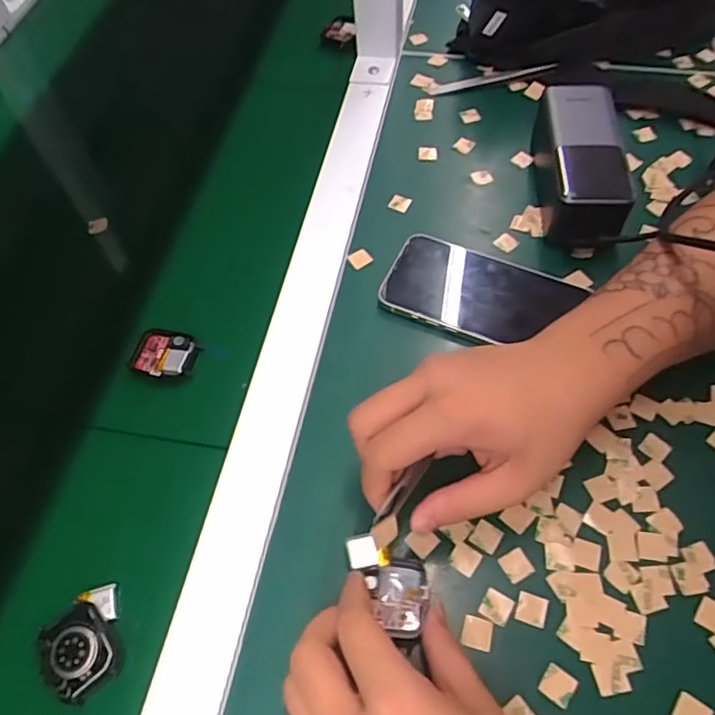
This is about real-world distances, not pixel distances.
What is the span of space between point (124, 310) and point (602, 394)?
2.903 feet

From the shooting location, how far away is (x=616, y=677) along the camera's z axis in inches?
12.22

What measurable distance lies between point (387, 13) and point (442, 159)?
172 mm

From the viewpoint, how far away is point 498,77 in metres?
0.568

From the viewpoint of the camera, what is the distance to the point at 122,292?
3.309 feet

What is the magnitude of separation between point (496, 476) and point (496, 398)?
4.1 cm

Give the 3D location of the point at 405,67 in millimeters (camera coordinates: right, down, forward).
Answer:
(48, -287, 596)

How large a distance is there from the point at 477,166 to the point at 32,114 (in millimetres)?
612

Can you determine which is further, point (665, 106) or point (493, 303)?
point (665, 106)

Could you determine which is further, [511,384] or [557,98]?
[557,98]

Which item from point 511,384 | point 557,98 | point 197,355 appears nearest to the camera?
point 511,384

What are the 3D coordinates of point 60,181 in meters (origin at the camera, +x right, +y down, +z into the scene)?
(-0.425, -0.251, 0.861)

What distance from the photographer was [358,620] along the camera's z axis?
27.6 centimetres

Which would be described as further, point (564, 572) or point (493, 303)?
point (493, 303)

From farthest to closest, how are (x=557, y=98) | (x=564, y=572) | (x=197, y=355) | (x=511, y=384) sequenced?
(x=557, y=98)
(x=197, y=355)
(x=564, y=572)
(x=511, y=384)

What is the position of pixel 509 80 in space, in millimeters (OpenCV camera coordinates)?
(143, -261, 567)

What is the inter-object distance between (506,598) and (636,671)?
72mm

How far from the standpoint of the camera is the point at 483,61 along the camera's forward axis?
581 millimetres

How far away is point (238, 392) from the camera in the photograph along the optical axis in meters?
0.417

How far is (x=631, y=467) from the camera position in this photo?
1.207ft

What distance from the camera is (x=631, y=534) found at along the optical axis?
0.347m

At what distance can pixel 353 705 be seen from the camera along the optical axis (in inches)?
10.11

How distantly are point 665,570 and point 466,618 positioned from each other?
116 millimetres
